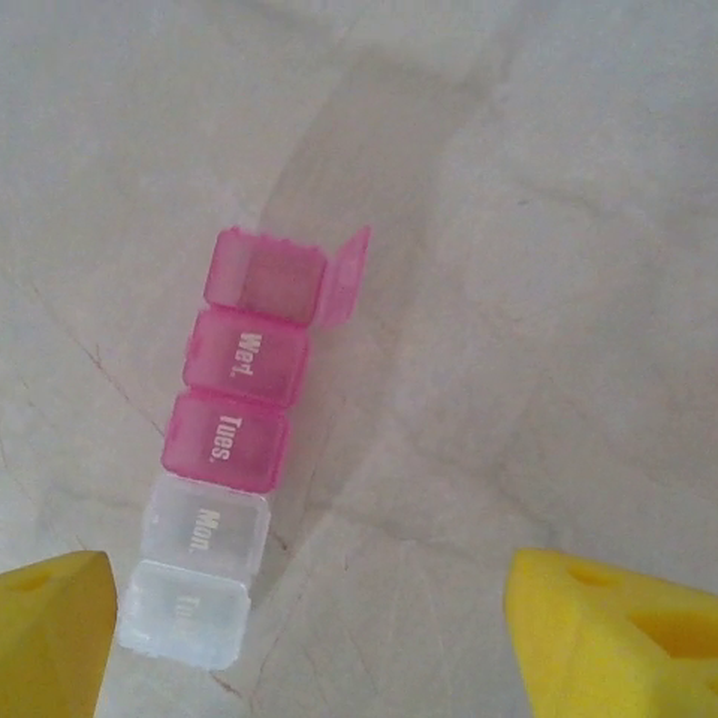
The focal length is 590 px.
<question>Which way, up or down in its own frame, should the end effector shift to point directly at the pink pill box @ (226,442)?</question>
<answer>Down.</answer>
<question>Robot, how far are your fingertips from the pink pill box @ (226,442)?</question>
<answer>106mm.</answer>
